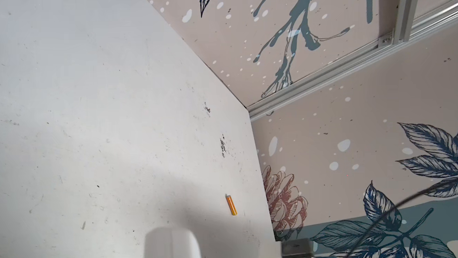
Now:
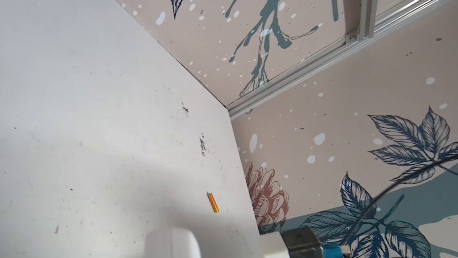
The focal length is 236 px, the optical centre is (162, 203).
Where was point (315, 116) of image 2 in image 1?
[341, 121]
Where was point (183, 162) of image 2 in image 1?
[204, 162]
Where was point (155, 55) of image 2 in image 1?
[181, 53]
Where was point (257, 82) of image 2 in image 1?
[280, 83]
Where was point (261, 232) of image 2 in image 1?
[277, 238]
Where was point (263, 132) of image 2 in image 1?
[284, 135]
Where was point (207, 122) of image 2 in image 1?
[228, 123]
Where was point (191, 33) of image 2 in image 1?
[216, 32]
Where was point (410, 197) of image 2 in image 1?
[439, 211]
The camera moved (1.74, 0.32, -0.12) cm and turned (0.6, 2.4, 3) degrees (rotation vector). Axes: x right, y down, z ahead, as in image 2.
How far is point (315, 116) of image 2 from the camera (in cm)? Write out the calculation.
Match in image 1: (341, 121)
Lens distortion: small, but non-square pixels can throw off triangulation
Depth by eye ≈ 73.3 cm
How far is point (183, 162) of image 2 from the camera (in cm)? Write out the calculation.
Match in image 1: (204, 162)
Lens distortion: small
Without the rotation = (204, 162) rotated by (-0.6, -2.4, -3) degrees = (192, 163)
Shift in x = 192 - 183 = 9 px, too small to triangulate
Depth by eye ≈ 49.0 cm
